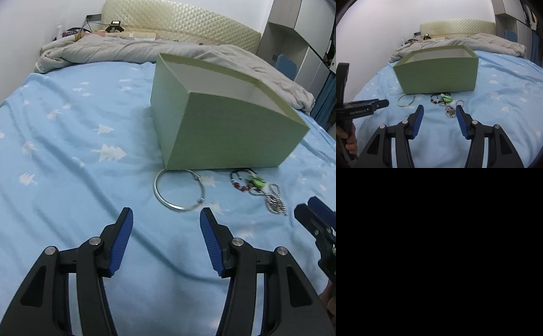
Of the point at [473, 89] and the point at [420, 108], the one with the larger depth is the point at [473, 89].
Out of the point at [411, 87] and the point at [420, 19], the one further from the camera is the point at [420, 19].
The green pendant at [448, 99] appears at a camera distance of 21 cm.
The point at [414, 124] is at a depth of 7 cm.
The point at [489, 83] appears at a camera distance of 24 cm.
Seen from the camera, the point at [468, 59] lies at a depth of 17 cm.
